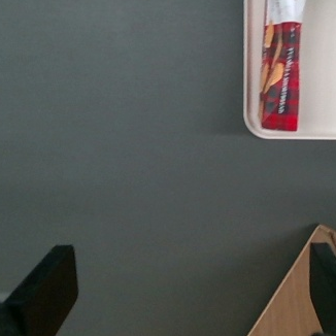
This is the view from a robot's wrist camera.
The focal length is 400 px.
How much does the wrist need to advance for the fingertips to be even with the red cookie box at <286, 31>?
29.3 cm
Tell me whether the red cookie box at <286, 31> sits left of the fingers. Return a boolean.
false
